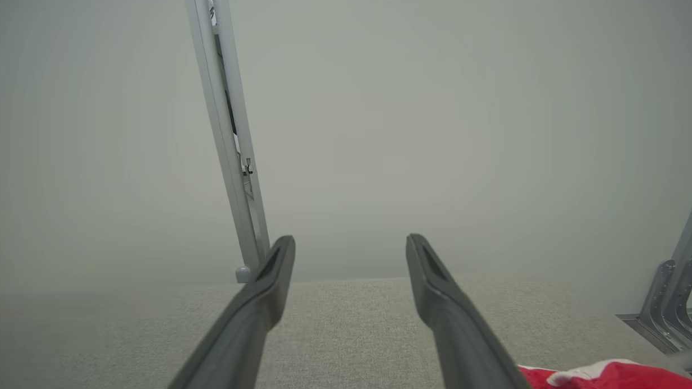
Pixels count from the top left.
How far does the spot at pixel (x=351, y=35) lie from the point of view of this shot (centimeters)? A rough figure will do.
About 53 centimeters from the camera.
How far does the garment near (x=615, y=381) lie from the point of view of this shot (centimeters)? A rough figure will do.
About 16 centimeters from the camera.
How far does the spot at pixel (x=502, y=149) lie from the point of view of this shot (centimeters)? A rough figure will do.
About 57 centimeters from the camera.
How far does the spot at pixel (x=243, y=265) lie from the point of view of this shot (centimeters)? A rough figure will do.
About 68 centimeters from the camera.
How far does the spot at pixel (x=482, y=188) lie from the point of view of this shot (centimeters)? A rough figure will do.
About 60 centimeters from the camera.
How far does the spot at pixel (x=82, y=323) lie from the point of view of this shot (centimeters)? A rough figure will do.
About 31 centimeters from the camera.
